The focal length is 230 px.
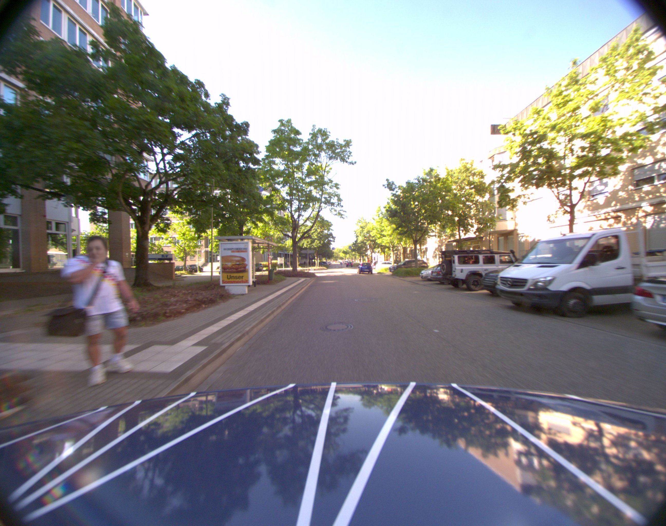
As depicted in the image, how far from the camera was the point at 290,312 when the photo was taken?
811 cm

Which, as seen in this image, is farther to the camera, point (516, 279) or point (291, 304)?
point (291, 304)

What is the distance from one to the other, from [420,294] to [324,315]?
607cm

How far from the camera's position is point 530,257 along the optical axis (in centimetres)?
767

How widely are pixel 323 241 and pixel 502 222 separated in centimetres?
3257

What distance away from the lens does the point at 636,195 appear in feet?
46.3

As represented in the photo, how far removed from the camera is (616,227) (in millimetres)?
15199

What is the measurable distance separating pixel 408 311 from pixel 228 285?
24.0 ft

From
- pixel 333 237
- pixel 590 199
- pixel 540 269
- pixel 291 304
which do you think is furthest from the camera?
pixel 333 237

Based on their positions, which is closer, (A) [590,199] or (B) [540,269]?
(B) [540,269]

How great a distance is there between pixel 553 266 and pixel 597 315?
6.99 ft

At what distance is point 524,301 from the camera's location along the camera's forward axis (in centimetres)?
662

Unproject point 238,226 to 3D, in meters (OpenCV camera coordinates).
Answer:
(-7.88, -3.21, 19.26)

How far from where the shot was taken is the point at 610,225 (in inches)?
613

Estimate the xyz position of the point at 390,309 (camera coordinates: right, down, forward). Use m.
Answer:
(1.94, 1.50, 8.02)

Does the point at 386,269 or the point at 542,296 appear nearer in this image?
the point at 542,296

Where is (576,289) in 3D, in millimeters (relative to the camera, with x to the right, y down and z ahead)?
(6198, 611, 5982)

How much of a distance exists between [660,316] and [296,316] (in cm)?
794

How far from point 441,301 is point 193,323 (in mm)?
8632

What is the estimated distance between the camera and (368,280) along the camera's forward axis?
65.0ft

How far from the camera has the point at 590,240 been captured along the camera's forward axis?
6.23 meters

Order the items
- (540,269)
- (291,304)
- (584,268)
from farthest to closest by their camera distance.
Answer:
(291,304), (540,269), (584,268)

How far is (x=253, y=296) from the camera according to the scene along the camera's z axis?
10.3 metres
